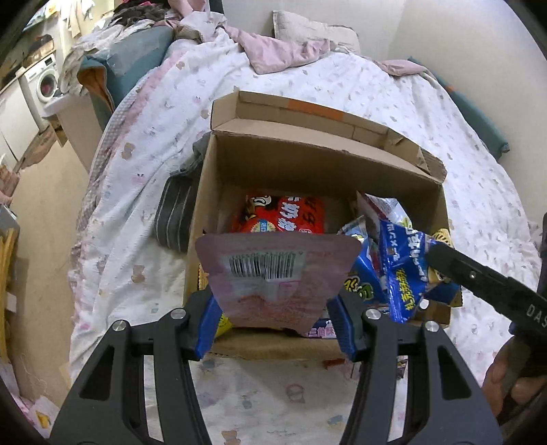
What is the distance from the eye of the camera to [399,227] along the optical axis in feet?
0.584

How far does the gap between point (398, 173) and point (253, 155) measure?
0.526 feet

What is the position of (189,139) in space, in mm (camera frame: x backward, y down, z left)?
(-353, -151, 161)

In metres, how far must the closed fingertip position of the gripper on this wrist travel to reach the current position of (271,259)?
0.054

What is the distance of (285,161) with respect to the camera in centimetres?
20.8

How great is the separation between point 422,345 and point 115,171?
377 millimetres

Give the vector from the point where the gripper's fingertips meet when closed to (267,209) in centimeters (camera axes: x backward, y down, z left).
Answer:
(-8.6, -4.6, 0.7)

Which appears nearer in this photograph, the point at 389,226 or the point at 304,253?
the point at 304,253

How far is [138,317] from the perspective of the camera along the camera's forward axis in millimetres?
195

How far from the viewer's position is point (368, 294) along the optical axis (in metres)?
0.188

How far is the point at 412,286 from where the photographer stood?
16.0cm

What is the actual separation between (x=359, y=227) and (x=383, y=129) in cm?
25.6

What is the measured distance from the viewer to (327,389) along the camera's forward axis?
0.184 meters

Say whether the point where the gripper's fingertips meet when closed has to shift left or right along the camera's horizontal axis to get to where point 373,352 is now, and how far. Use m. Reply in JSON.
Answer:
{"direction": "right", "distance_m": 0.034}

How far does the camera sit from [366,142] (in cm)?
35.3

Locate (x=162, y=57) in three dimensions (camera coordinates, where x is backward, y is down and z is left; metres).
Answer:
(-0.414, -0.479, 0.332)

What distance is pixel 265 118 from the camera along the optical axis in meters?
0.324

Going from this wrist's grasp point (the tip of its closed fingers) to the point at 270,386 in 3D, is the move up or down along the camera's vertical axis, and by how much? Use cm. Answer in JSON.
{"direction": "down", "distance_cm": 15.1}

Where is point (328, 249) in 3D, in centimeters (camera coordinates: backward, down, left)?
(-7.6, 1.1, -2.0)

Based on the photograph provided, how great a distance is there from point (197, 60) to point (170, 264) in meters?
0.462

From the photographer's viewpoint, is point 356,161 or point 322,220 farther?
point 322,220

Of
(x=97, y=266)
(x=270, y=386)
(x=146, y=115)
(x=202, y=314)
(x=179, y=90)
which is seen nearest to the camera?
(x=202, y=314)

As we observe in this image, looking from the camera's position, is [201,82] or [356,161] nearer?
[356,161]

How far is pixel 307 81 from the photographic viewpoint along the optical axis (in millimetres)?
539

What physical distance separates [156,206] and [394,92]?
0.975m

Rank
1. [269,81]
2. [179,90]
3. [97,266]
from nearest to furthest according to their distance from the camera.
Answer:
[97,266] < [179,90] < [269,81]

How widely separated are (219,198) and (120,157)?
0.189 m
